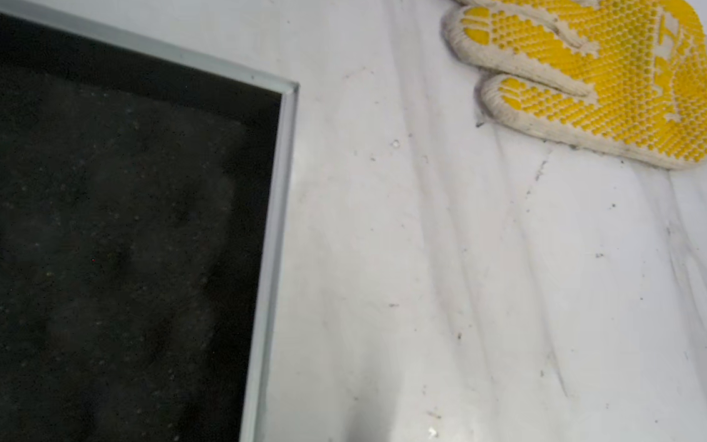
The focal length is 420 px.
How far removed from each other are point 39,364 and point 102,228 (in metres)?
0.033

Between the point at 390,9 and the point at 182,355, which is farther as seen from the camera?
the point at 390,9

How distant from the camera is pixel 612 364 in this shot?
158mm

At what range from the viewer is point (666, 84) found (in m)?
0.212

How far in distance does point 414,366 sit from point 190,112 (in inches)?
3.98

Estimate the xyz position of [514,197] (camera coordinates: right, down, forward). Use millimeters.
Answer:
(68, -9, 172)

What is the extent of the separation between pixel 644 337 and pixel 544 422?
0.067 meters

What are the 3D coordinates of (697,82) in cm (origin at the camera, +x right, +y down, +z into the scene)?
(19.7, -7.4, 23.0)

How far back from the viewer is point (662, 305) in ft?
0.582

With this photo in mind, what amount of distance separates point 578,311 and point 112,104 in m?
0.175

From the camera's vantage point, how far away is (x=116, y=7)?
0.484 ft

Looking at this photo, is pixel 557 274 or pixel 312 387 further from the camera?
pixel 557 274

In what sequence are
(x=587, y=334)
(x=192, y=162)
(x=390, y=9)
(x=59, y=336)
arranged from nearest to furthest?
1. (x=59, y=336)
2. (x=192, y=162)
3. (x=587, y=334)
4. (x=390, y=9)

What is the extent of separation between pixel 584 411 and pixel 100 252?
0.545ft

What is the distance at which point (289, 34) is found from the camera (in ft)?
0.543

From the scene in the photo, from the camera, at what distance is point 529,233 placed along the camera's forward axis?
0.168 m

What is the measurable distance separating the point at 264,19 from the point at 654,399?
208 mm

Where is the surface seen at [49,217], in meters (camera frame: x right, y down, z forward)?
(-0.075, 0.000, 0.113)

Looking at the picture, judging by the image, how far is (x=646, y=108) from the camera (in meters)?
0.204

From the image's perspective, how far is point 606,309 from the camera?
0.167 m

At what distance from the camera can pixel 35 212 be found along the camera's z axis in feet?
0.370

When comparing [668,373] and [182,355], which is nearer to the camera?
[182,355]

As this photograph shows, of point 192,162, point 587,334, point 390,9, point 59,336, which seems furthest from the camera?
point 390,9
